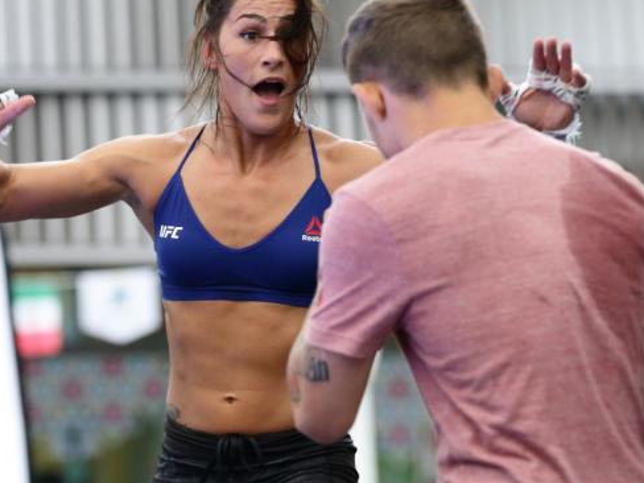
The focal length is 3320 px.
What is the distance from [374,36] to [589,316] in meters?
0.58

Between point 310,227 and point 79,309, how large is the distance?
9.52 metres

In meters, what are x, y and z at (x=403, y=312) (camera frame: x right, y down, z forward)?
(0.11, 0.10, 4.56)

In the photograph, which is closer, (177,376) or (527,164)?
(527,164)

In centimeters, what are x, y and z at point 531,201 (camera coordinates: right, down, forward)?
(28, -5, 450)

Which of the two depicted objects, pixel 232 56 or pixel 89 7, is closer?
pixel 232 56

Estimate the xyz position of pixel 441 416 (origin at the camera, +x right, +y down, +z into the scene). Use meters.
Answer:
(0.16, 0.24, 4.54)

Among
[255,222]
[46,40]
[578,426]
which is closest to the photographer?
[578,426]

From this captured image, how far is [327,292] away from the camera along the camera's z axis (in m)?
4.63

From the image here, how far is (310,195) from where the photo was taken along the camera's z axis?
253 inches

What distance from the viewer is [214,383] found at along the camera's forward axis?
6.44 metres

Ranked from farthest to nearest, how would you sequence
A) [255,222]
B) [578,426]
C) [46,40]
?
[46,40] > [255,222] > [578,426]

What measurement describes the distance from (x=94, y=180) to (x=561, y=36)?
376 inches

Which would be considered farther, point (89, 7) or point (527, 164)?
point (89, 7)

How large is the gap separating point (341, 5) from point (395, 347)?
7.60 feet

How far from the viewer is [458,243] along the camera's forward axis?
446 cm

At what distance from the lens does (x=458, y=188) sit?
4500 mm

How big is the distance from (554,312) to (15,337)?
5290 millimetres

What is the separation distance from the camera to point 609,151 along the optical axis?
16091mm

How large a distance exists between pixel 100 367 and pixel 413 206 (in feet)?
41.0

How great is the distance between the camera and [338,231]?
15.0 feet

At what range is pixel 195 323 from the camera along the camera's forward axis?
253 inches

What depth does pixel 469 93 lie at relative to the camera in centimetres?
473
